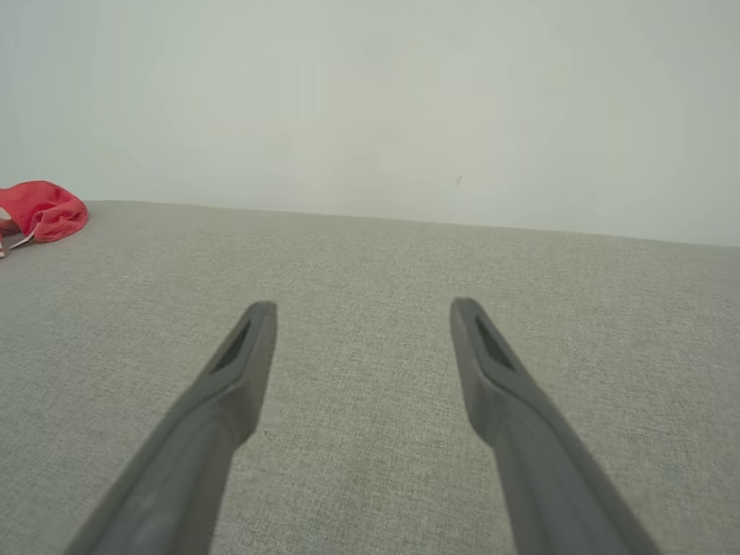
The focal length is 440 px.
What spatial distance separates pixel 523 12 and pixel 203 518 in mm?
568

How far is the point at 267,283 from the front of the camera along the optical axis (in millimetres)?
334

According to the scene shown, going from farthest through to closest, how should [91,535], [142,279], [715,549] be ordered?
[142,279], [715,549], [91,535]

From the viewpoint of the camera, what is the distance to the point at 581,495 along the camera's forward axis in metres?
0.060

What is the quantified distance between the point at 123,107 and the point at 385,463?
731mm

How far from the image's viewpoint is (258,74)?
0.610 meters

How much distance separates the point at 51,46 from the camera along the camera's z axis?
69.1 centimetres

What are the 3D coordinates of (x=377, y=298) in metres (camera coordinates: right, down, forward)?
(0.005, 0.015, 0.309)

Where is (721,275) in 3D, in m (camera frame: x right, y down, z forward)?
(0.270, -0.002, 0.322)

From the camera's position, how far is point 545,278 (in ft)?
1.073

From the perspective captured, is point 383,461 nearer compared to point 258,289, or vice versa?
point 383,461

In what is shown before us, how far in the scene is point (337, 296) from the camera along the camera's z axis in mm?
313

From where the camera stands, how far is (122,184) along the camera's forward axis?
30.30 inches

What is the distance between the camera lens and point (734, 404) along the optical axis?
21.0cm

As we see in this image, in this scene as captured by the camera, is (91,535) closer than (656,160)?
Yes

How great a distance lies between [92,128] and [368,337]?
0.712m

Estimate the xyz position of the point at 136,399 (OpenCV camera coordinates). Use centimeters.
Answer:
(-13.1, 6.8, 24.1)

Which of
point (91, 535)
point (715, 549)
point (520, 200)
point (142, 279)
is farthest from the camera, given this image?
point (520, 200)

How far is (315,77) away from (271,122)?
94mm

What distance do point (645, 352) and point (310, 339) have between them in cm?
20.0

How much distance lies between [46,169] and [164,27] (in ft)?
1.283

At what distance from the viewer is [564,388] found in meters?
0.226

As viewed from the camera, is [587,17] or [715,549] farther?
[587,17]
